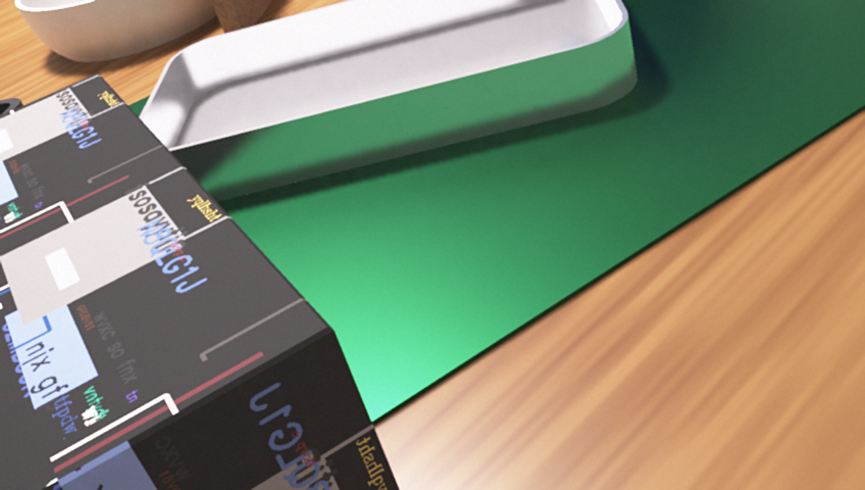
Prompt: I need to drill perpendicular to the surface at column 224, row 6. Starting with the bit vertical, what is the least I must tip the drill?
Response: about 90°

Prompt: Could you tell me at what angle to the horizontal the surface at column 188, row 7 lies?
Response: about 71°

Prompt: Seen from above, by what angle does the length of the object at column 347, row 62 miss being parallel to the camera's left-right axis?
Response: about 2°

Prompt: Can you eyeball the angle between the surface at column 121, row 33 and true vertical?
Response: about 18°

